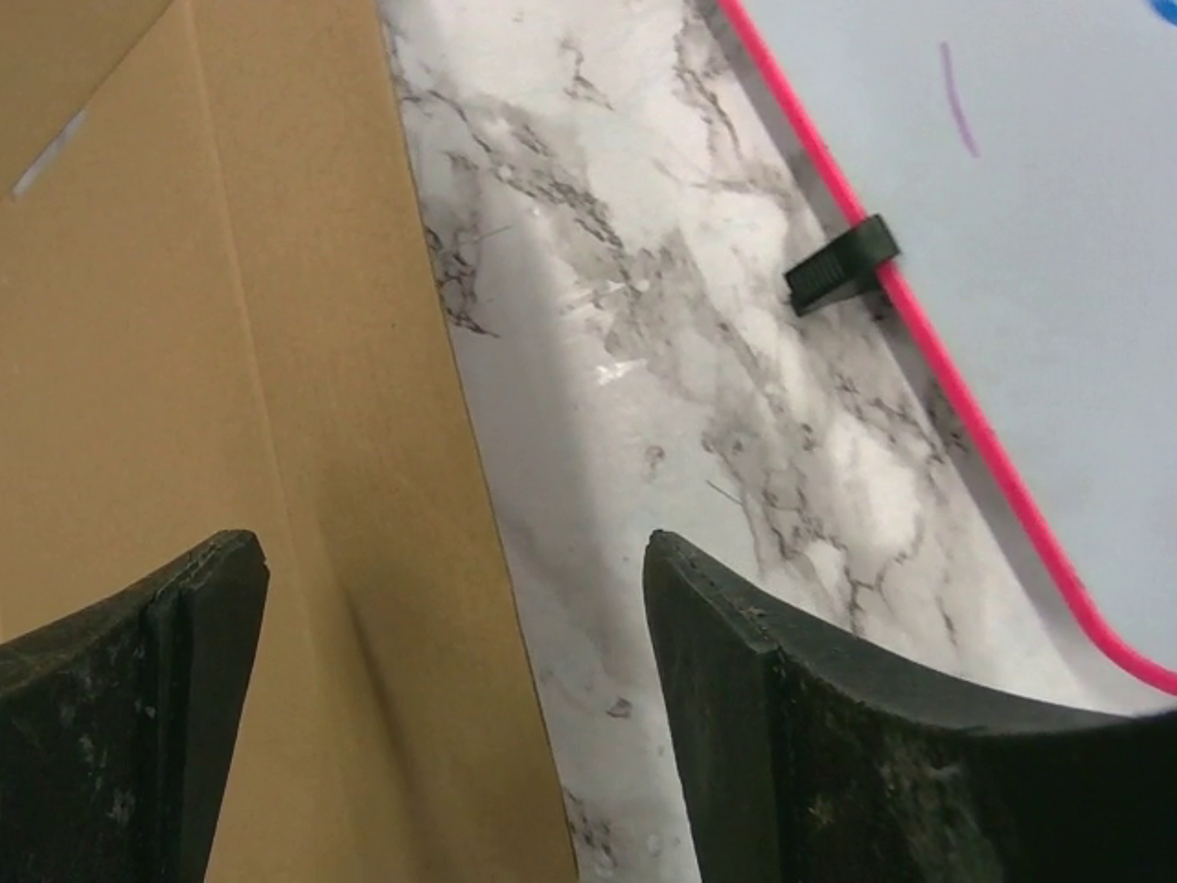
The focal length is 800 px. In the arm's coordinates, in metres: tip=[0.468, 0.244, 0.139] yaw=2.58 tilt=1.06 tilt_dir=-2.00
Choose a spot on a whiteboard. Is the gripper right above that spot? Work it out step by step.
Whiteboard: at (1076, 276)
Where the gripper would land: (461, 549)
Gap right in the image ≈ 0.135 m
Gap up in the image ≈ 0.061 m
Image right, in the arm's axes = (cos(yaw), sin(yaw)) = (cos(2.58), sin(2.58)) = (-0.846, 0.533)
Image up, in the arm's axes = (-sin(yaw), cos(yaw)) = (-0.533, -0.846)
Move = gap right × image right + gap up × image up = 0.135 × (-0.846, 0.533) + 0.061 × (-0.533, -0.846) = (-0.147, 0.020) m
New position = tip + move = (0.468, 0.244) + (-0.147, 0.020) = (0.321, 0.264) m
Distance to move = √((-0.147)² + 0.020²) = 0.148 m
Lined up (within 0.02 m)? 0.148 ≥ 0.02, so no
